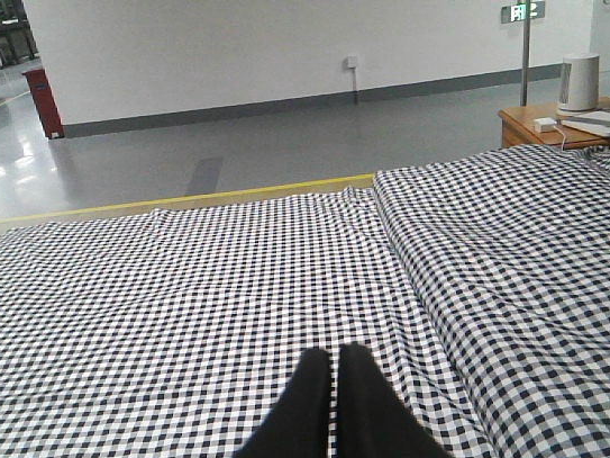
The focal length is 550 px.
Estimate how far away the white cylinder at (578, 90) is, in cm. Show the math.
Real size ≈ 18.3 cm
Endpoints: (578, 54), (578, 111)
Apparent size = 111 − 54 = 57 px
Depth = focal length × real size ÷ apparent size = 550 × 18.3 ÷ 57 = 176.6 cm
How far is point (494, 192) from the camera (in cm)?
117.6
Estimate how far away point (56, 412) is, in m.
0.815
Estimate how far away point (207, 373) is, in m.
0.850
